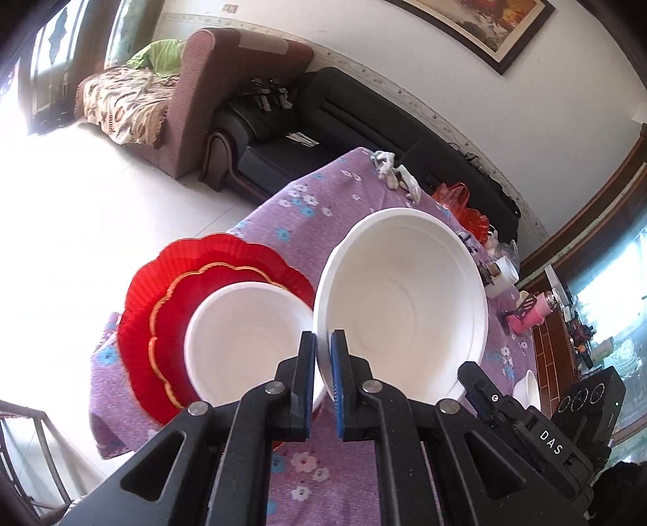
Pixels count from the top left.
- Pick the farther one: the point at 414,126 or the point at 301,222. Answer in a sentence.
- In terms of distance to the camera, between the point at 414,126 and the point at 301,222 the larger belongs to the point at 414,126.
- Kindly provide the distance between the white bowl @ 400,308 and the point at 419,177. Answer in a sentence.
- The distance from the white bowl @ 400,308 to the point at 419,177 is 1442 mm.
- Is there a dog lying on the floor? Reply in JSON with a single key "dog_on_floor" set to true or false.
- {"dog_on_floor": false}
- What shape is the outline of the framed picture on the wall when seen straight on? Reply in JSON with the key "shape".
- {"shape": "rectangle"}
- What's the distance from my viewpoint to the white bowl @ 400,308? Answer in a sentence.
- Measured from the camera, the white bowl @ 400,308 is 188 mm away.
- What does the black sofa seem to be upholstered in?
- Leather or imitation leather
